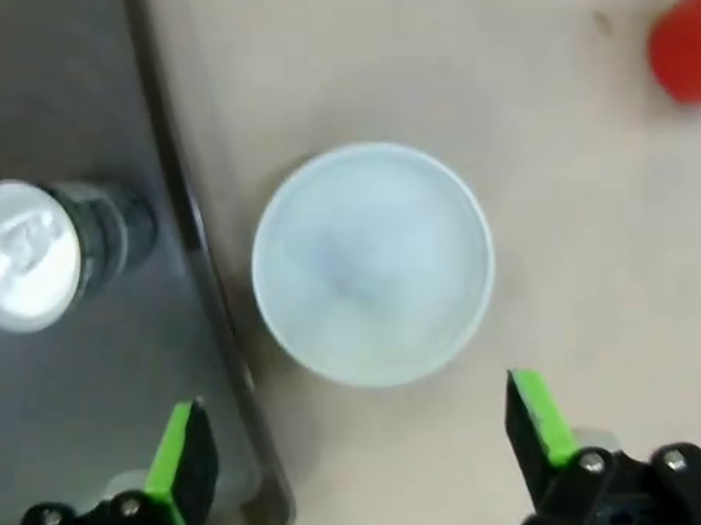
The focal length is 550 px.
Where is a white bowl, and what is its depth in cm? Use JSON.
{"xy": [374, 252], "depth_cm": 29.7}
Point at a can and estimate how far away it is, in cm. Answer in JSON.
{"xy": [37, 246], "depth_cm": 17.5}
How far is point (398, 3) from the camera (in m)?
0.295
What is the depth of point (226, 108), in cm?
29.3
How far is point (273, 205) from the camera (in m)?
0.246
